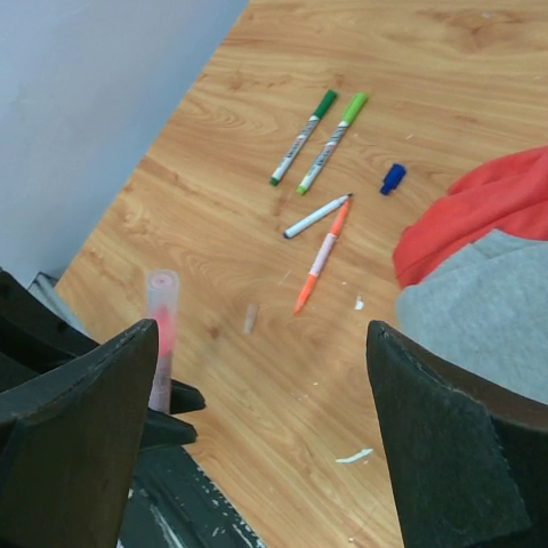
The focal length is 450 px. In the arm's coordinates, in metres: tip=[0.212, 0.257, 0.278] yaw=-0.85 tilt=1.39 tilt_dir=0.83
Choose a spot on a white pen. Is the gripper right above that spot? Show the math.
White pen: at (315, 215)
Spot straight below the gripper: (425, 433)
Gap right in the image: about -0.077 m
Gap up in the image: about 0.232 m
Image right, in the arm's axes = (cos(yaw), sin(yaw)) = (cos(-0.85), sin(-0.85)) = (0.660, -0.751)
Image up, in the arm's axes = (-sin(yaw), cos(yaw)) = (0.751, 0.660)
Move = gap right * image right + gap up * image up = -0.077 * (0.660, -0.751) + 0.232 * (0.751, 0.660) = (0.123, 0.211) m
Goal = tip + move = (0.212, 0.257) + (0.123, 0.211) = (0.335, 0.468) m
Distance to move = sqrt(0.123^2 + 0.211^2) = 0.244 m
Lined up (within 0.02 m)? 0.244 >= 0.02, so no
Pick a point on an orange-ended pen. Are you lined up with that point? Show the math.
Orange-ended pen: at (320, 258)
Spot straight below the gripper: (425, 433)
Gap right in the image: about -0.075 m
Gap up in the image: about 0.178 m
Image right, in the arm's axes = (cos(yaw), sin(yaw)) = (cos(-0.85), sin(-0.85)) = (0.660, -0.751)
Image up, in the arm's axes = (-sin(yaw), cos(yaw)) = (0.751, 0.660)
Move = gap right * image right + gap up * image up = -0.075 * (0.660, -0.751) + 0.178 * (0.751, 0.660) = (0.084, 0.174) m
Goal = tip + move = (0.212, 0.257) + (0.084, 0.174) = (0.296, 0.431) m
Distance to move = sqrt(0.084^2 + 0.174^2) = 0.193 m
Lined up (within 0.02 m)? 0.193 >= 0.02, so no
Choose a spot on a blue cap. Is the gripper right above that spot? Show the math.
Blue cap: at (391, 178)
Spot straight below the gripper: (425, 433)
Gap right in the image: about 0.010 m, ignoring height (the point only appears left of the landing spot because of the viewpoint)
Gap up in the image: about 0.244 m
Image right, in the arm's axes = (cos(yaw), sin(yaw)) = (cos(-0.85), sin(-0.85)) = (0.660, -0.751)
Image up, in the arm's axes = (-sin(yaw), cos(yaw)) = (0.751, 0.660)
Move = gap right * image right + gap up * image up = 0.010 * (0.660, -0.751) + 0.244 * (0.751, 0.660) = (0.190, 0.154) m
Goal = tip + move = (0.212, 0.257) + (0.190, 0.154) = (0.402, 0.411) m
Distance to move = sqrt(0.190^2 + 0.154^2) = 0.245 m
Lined up (within 0.02 m)? 0.245 >= 0.02, so no
